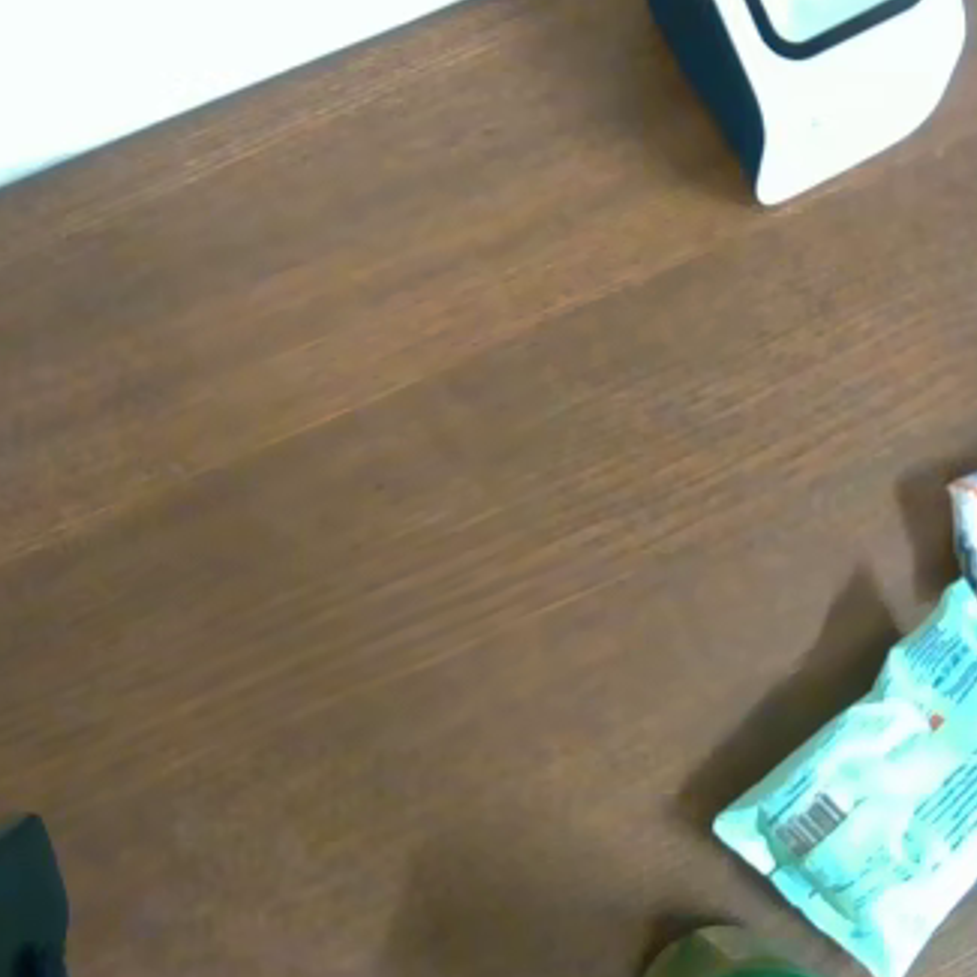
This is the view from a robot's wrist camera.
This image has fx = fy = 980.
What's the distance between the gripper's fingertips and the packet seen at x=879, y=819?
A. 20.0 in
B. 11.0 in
B. 11.0 in
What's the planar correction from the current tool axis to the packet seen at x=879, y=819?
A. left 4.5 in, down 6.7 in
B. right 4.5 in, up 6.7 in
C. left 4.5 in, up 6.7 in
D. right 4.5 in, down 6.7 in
D. right 4.5 in, down 6.7 in
